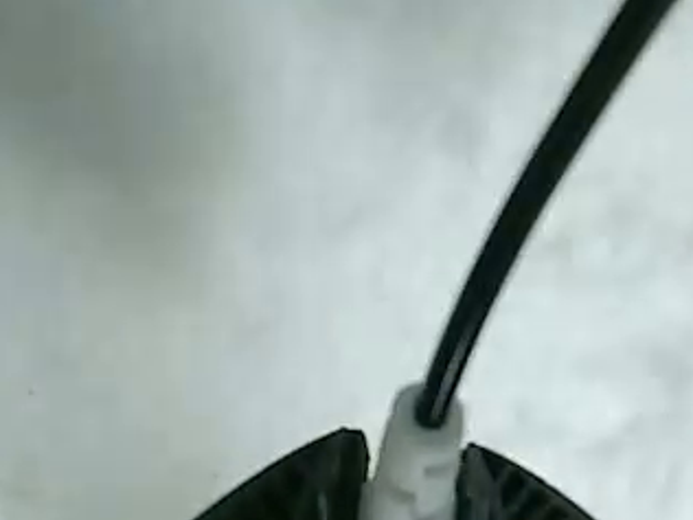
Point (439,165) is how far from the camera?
16.7 centimeters
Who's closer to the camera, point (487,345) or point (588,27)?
point (588,27)
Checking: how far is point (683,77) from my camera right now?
15.2 centimeters
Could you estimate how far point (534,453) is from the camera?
19.7 centimeters
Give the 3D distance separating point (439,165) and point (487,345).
3.8 centimeters
